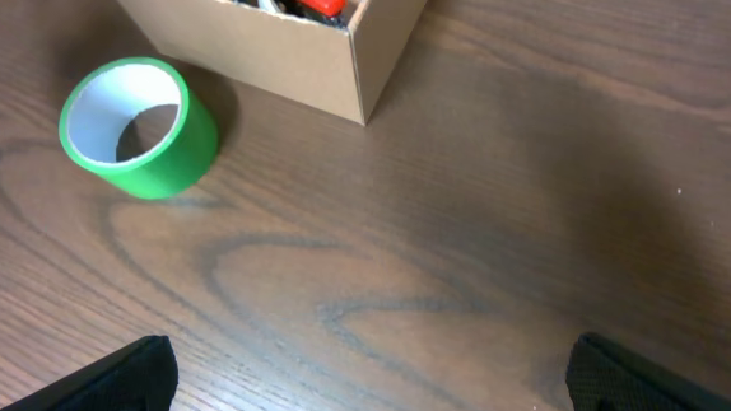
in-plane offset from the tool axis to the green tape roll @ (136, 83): 17 cm left, then 3 cm up
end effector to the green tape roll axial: 24 cm
